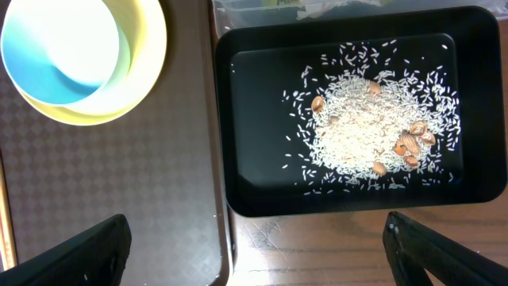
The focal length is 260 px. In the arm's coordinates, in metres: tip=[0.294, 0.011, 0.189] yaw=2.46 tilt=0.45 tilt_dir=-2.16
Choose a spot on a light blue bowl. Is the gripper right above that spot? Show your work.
Light blue bowl: at (59, 48)
Where the gripper would land: (260, 176)
Offset right in the picture: about -0.229 m
Offset up in the picture: about 0.145 m
Picture right, in the arm's axes = (cos(yaw), sin(yaw)) = (cos(2.46), sin(2.46)) = (-0.777, 0.630)
Picture up, in the arm's axes = (-sin(yaw), cos(yaw)) = (-0.630, -0.777)
Move = offset right * picture right + offset up * picture up = -0.229 * (-0.777, 0.630) + 0.145 * (-0.630, -0.777) = (0.087, -0.257) m
New position = tip + move = (0.294, 0.011) + (0.087, -0.257) = (0.381, -0.246) m
Length of the move = sqrt(0.087^2 + (-0.257)^2) = 0.271 m
Lined up (within 0.02 m)? 0.271 >= 0.02, so no
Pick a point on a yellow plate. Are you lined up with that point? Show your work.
Yellow plate: at (138, 14)
Where the gripper would land: (260, 176)
Offset right in the picture: about -0.134 m
Offset up in the picture: about 0.178 m
Picture right, in the arm's axes = (cos(yaw), sin(yaw)) = (cos(2.46), sin(2.46)) = (-0.777, 0.630)
Picture up, in the arm's axes = (-sin(yaw), cos(yaw)) = (-0.630, -0.777)
Move = offset right * picture right + offset up * picture up = -0.134 * (-0.777, 0.630) + 0.178 * (-0.630, -0.777) = (-0.008, -0.223) m
New position = tip + move = (0.294, 0.011) + (-0.008, -0.223) = (0.286, -0.212) m
Length of the move = sqrt((-0.008)^2 + (-0.223)^2) = 0.223 m
Lined up (within 0.02 m)? 0.223 >= 0.02, so no
